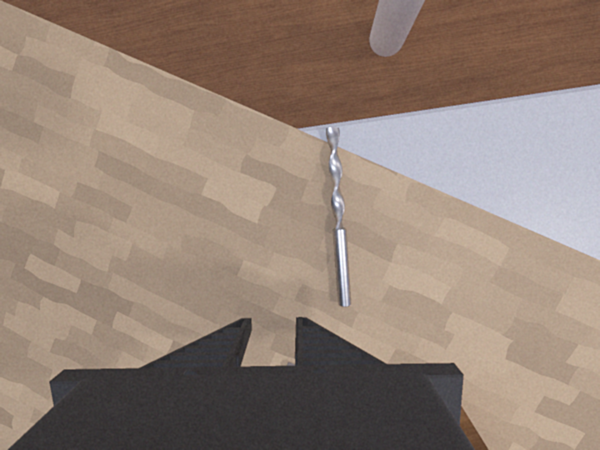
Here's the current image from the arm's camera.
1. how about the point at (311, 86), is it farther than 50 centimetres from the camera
Yes
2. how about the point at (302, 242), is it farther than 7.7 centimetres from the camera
Yes
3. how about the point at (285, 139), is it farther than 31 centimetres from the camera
No
